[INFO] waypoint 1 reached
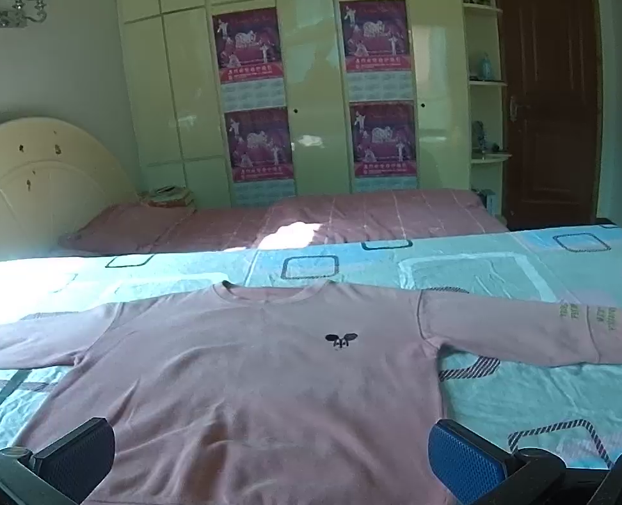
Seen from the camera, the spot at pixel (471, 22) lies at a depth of 2.78 m.
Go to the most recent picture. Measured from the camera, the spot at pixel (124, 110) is 2.75 m away.
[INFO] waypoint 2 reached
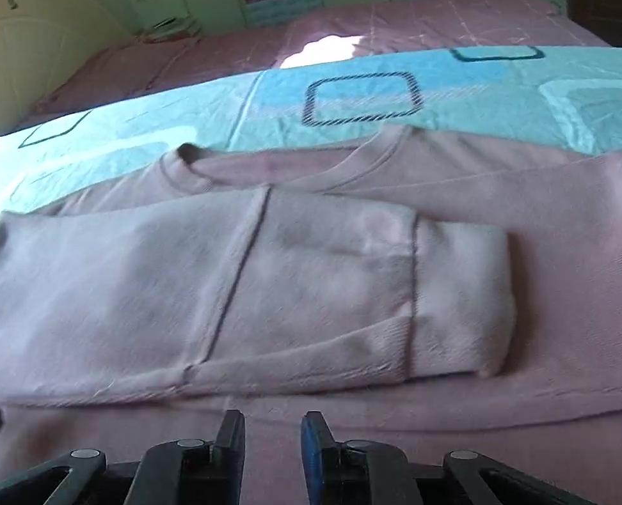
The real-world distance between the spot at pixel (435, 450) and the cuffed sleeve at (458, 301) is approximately 0.07 m.
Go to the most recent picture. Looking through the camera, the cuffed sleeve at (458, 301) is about 0.21 m away.
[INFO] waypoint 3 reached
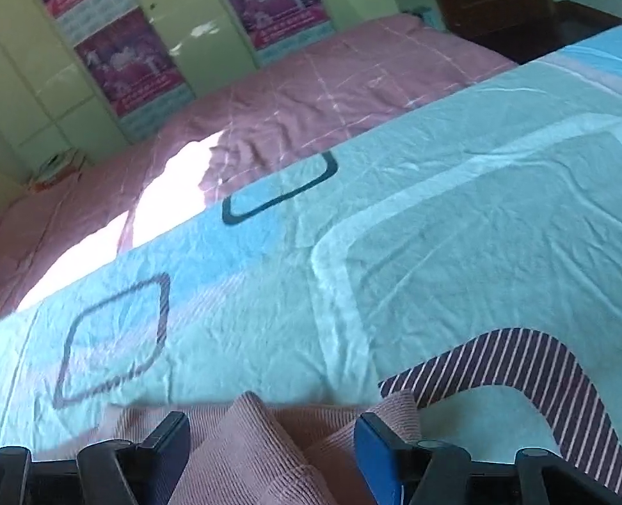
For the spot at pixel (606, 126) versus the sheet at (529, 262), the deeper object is the spot at pixel (606, 126).
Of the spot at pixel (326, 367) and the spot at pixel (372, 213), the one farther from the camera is the spot at pixel (372, 213).
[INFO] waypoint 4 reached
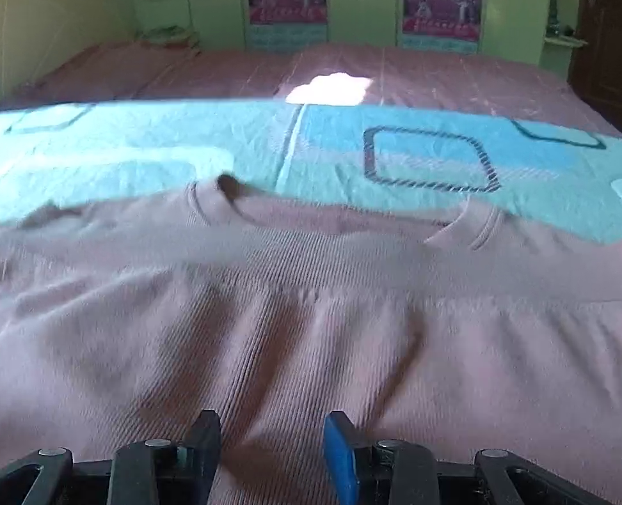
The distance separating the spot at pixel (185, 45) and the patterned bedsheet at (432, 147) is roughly 2.06 m.
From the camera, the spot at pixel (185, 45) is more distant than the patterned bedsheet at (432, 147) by 1.71 m.
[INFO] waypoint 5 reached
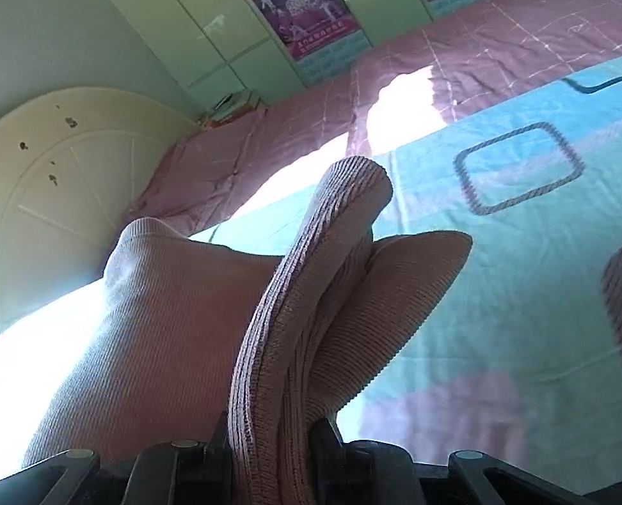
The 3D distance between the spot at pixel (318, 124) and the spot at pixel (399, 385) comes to 1.37 m.
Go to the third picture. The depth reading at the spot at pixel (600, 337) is 0.18 m.
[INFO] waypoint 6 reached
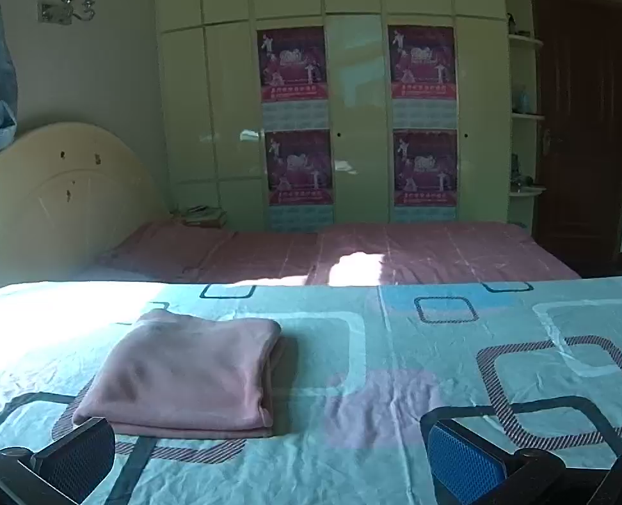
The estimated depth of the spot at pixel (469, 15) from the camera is 2.46 m.
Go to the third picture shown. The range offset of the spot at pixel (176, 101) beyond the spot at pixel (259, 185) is 1.79 m.
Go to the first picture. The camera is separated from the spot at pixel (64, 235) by 2.00 m.
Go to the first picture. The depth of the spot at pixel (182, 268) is 0.95 m.
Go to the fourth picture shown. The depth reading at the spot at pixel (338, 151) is 0.38 m.
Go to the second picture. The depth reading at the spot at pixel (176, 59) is 1.73 m.
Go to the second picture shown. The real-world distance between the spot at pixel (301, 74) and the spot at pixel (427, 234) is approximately 0.31 m.
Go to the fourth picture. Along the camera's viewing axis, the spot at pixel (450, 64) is 1.55 m out.
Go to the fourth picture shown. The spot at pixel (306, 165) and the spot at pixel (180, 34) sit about 2.16 m from each other.
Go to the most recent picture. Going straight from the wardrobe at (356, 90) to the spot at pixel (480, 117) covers 0.76 m.
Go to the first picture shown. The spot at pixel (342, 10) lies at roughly 2.55 m from the camera.
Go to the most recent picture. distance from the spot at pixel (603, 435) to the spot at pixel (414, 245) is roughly 1.52 m
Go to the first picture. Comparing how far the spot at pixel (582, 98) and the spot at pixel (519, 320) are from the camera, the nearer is the spot at pixel (519, 320).
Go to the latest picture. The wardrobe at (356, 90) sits 2.66 m from the camera.
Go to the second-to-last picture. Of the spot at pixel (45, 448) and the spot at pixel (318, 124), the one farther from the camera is the spot at pixel (318, 124).
